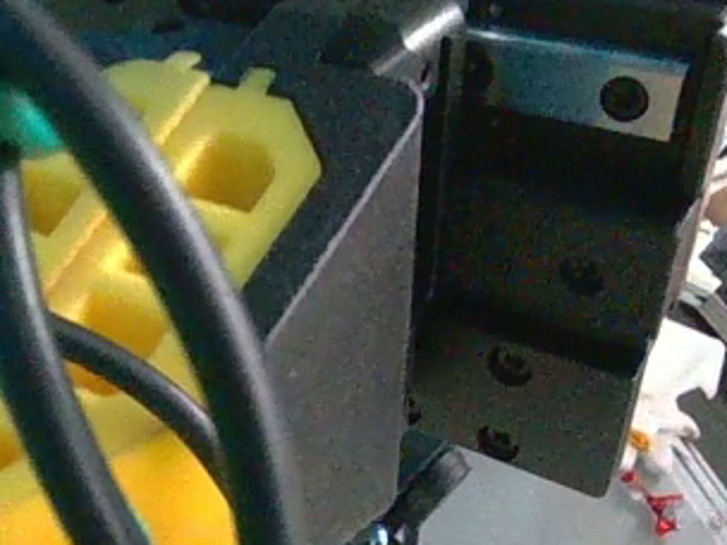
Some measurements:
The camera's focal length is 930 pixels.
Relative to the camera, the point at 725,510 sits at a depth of 34.2 in.
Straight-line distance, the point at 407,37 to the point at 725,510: 33.9 in.
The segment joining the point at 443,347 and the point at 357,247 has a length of 1.8 in.
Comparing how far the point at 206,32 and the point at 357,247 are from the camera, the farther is the point at 206,32.
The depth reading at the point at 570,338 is 5.1 in.
